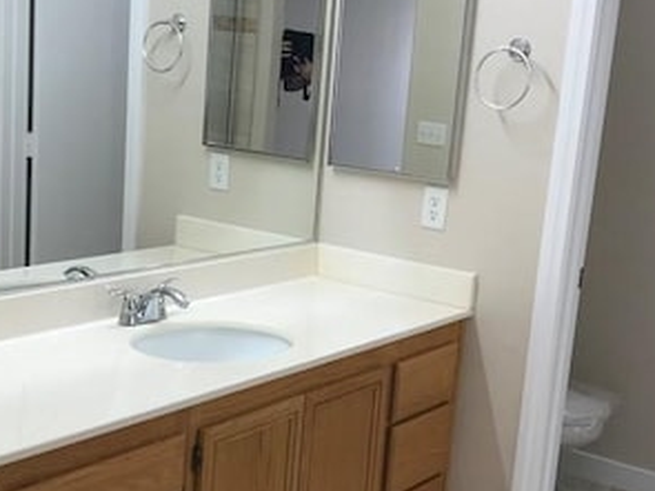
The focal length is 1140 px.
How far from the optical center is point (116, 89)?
8.77ft

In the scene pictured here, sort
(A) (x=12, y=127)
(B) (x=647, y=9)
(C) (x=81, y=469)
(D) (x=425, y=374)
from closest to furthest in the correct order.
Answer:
(C) (x=81, y=469) → (A) (x=12, y=127) → (D) (x=425, y=374) → (B) (x=647, y=9)

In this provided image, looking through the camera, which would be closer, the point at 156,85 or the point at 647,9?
the point at 156,85

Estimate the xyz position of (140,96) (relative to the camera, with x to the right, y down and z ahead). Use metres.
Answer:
(-0.45, -0.35, 2.74)

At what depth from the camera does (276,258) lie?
3.17 metres

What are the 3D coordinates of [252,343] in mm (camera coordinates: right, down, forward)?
(-180, 234, 2711)

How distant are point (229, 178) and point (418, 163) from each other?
0.51 metres

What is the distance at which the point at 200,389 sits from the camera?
215cm

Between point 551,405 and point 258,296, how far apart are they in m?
0.84

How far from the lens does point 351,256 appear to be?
129 inches

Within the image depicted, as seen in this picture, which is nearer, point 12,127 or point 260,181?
point 12,127

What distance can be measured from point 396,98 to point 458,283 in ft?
1.76

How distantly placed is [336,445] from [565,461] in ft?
5.85

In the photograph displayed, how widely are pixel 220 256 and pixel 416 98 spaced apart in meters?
0.68

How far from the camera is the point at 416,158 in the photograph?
10.3ft

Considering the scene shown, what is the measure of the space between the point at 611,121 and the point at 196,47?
5.56 feet

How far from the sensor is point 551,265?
2.93 metres

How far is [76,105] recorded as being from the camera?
2581 millimetres

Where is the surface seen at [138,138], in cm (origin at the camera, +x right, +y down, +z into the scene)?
(-45, -26, 276)

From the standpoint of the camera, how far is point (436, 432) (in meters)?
3.05

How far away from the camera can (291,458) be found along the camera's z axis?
8.04 feet

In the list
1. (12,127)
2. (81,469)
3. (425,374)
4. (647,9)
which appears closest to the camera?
(81,469)
